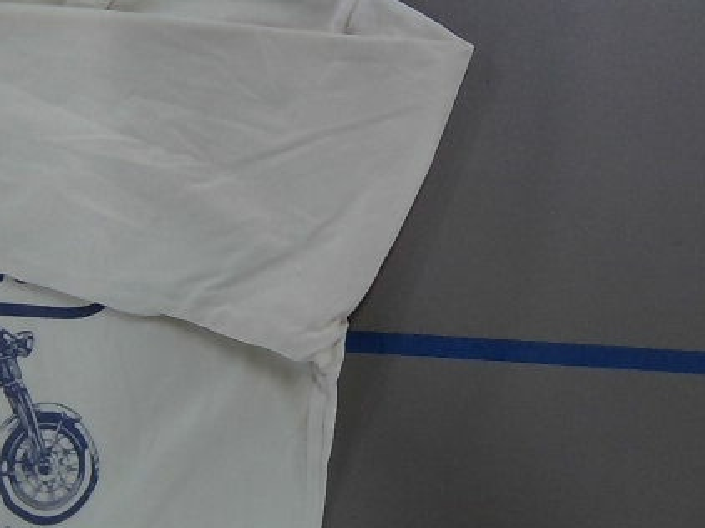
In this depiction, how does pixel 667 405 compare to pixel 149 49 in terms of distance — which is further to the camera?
pixel 149 49

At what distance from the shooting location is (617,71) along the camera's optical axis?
1.119 feet

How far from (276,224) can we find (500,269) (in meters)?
0.103

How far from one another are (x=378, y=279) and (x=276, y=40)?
120 mm

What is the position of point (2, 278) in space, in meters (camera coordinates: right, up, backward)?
(-0.165, -0.006, -0.373)

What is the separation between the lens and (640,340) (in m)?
0.337

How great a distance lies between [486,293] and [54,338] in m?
0.202

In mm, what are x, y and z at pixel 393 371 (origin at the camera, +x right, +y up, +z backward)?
(19, -49, -351)

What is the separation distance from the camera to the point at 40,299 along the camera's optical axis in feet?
1.216

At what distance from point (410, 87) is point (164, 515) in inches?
8.75

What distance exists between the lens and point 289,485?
0.352 meters

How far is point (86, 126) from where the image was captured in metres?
0.368

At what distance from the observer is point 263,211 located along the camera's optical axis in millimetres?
353

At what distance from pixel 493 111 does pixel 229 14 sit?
13.2cm

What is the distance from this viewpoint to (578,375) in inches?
13.41

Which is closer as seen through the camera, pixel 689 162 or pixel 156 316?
pixel 689 162

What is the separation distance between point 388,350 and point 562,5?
0.176m

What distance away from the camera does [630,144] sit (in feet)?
1.115

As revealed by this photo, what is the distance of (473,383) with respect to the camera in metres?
0.346

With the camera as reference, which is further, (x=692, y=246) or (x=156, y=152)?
(x=156, y=152)

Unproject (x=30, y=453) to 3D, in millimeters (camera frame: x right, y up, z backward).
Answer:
(-148, -87, -368)
